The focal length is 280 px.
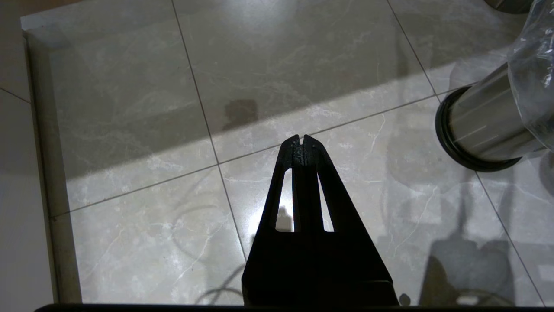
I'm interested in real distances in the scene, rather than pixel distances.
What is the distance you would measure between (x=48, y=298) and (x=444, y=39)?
1115 millimetres

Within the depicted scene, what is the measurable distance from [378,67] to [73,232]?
0.881 m

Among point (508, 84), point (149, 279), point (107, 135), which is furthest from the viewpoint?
point (107, 135)

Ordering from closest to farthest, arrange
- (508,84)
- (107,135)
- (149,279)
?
(508,84)
(149,279)
(107,135)

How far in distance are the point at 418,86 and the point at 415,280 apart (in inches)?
19.41

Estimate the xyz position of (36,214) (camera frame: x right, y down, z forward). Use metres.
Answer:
(-0.483, 0.110, 0.568)

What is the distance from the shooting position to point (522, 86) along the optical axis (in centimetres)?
46.1

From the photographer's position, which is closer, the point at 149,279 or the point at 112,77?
the point at 149,279

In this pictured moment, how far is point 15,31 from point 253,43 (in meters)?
0.566

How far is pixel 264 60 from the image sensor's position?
78.7 centimetres

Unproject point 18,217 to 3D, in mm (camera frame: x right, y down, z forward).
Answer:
(-479, 107, 524)

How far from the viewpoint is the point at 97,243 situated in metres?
0.660

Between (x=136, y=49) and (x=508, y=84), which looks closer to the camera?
(x=508, y=84)

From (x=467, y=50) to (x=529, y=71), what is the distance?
40.8 centimetres

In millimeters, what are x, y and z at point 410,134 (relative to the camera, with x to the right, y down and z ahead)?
(345, -66, 725)

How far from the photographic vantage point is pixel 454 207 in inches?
26.53

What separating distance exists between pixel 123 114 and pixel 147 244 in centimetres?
34.2

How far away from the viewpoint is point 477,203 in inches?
26.62

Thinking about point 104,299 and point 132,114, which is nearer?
point 104,299

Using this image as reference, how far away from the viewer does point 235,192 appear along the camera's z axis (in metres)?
0.690

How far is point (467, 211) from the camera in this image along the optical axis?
67.2 cm

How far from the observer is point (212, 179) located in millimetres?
698

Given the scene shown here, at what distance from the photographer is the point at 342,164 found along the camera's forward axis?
705mm
